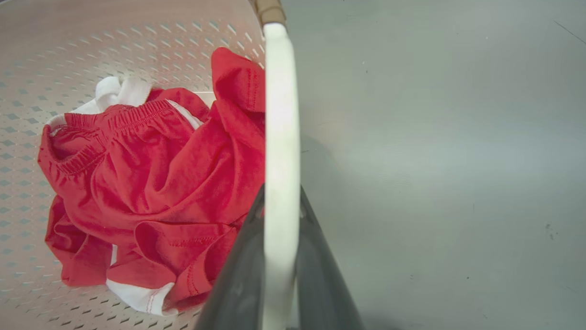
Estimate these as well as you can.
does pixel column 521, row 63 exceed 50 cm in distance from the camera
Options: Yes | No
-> No
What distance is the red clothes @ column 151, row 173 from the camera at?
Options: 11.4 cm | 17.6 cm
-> 17.6 cm
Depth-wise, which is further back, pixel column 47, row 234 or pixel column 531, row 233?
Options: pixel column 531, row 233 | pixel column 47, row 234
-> pixel column 47, row 234
